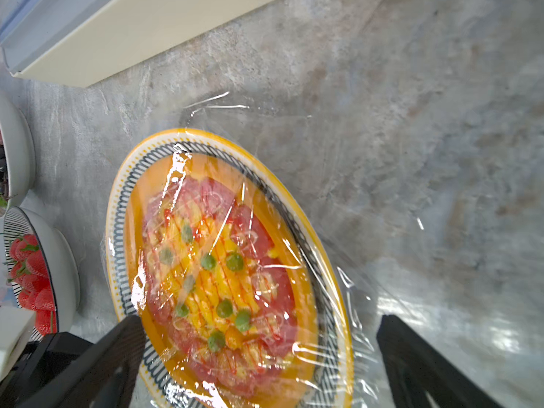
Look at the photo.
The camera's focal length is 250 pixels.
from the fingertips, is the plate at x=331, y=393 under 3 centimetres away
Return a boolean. false
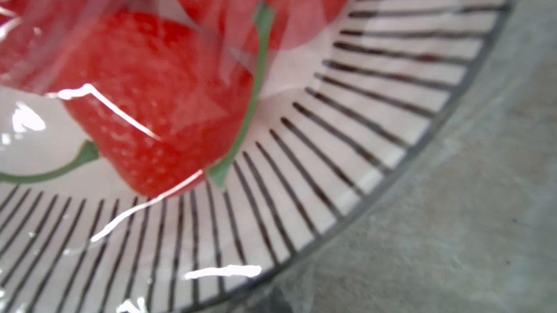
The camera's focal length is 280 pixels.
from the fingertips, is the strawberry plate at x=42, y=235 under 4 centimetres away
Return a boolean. false
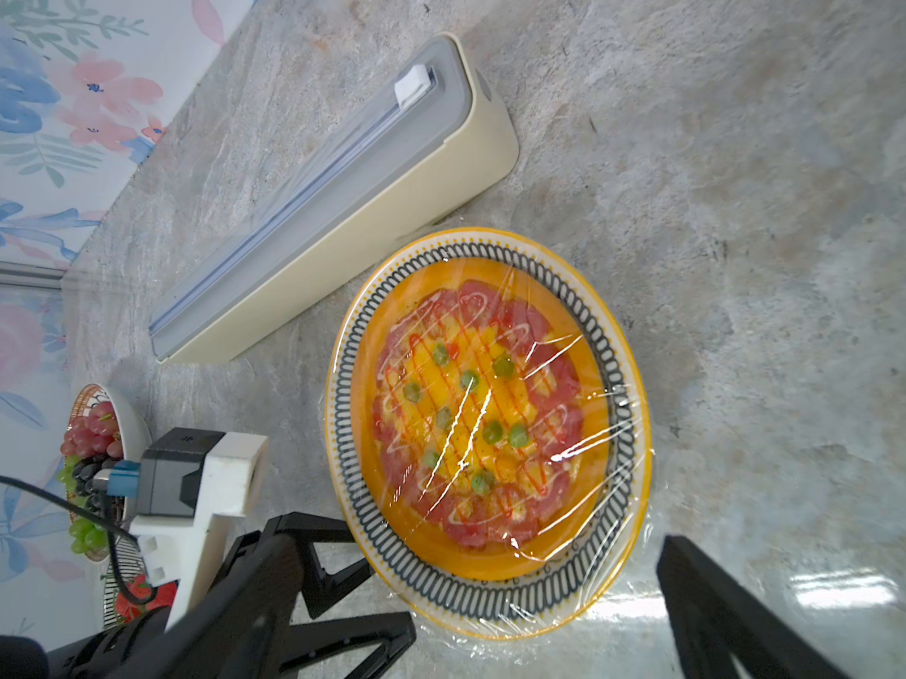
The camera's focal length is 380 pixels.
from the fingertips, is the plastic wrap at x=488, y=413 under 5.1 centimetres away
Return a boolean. false
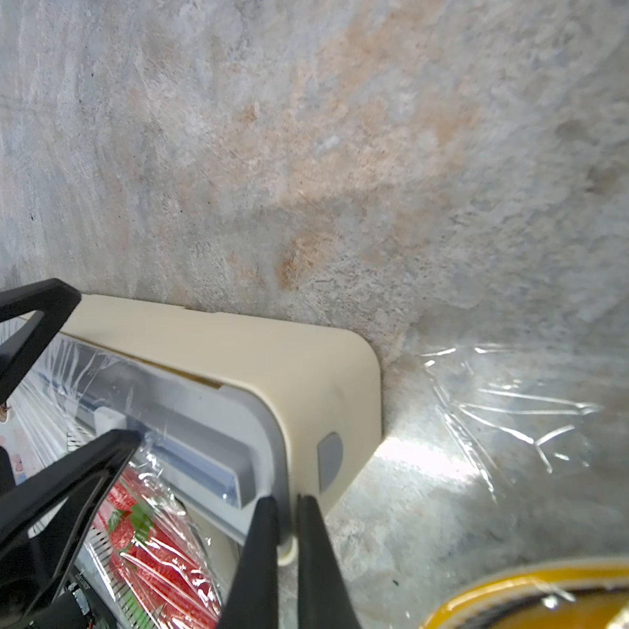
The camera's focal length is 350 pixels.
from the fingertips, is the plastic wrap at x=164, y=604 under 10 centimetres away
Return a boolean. false
